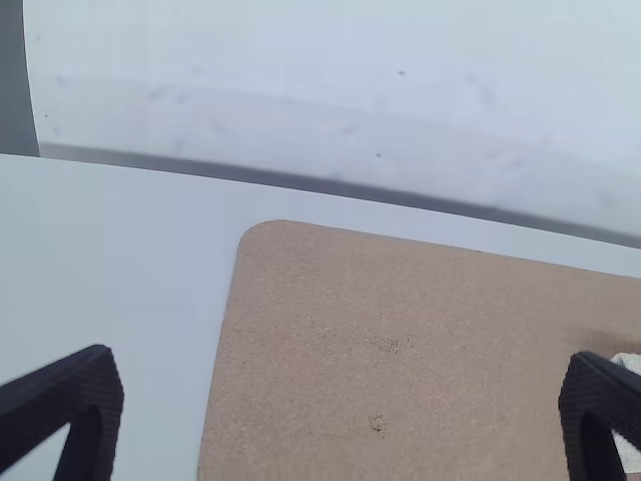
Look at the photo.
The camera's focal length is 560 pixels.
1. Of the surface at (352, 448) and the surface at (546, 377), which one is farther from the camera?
surface at (546, 377)
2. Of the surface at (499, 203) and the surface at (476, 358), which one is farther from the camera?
surface at (499, 203)
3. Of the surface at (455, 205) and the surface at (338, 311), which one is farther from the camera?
surface at (455, 205)
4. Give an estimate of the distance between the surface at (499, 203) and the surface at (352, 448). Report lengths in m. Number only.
0.470
